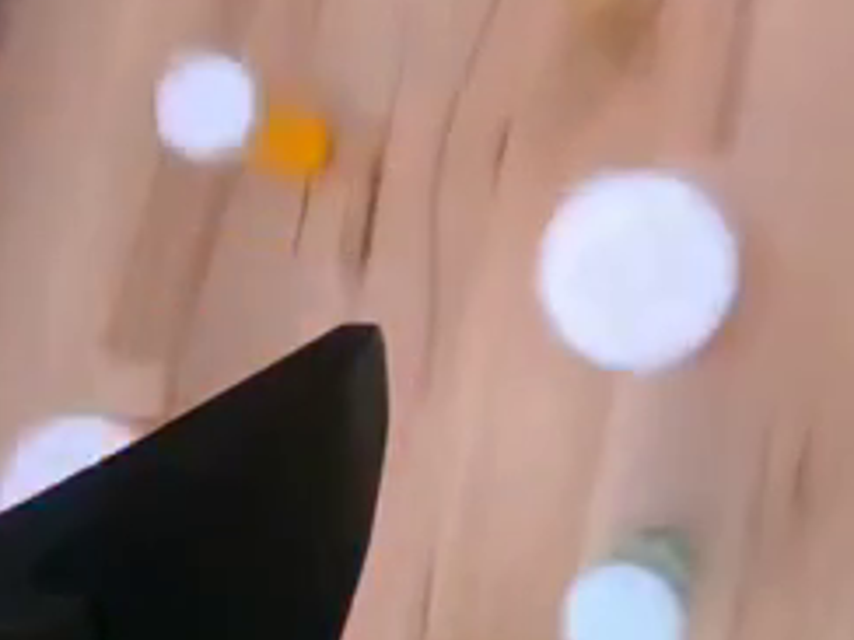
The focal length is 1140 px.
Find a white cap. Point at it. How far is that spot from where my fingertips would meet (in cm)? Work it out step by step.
Where the fingertips would meet: at (693, 369), depth ≈ 11.0 cm
White cap: at (635, 250), depth ≈ 24.9 cm
Forward = object depth − fingertip depth = 24.9 − 11.0 = 13.9 cm
Right of the fingertips ≈ 0.0 cm
Down from the fingertips ≈ -0.2 cm
Straight-line distance = √(forward² + right² + down²) = √(13.9² + 0.0² + (-0.2)²) = 13.9 cm
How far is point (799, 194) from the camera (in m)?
0.311
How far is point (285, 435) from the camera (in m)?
0.081
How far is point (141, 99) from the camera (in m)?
0.345
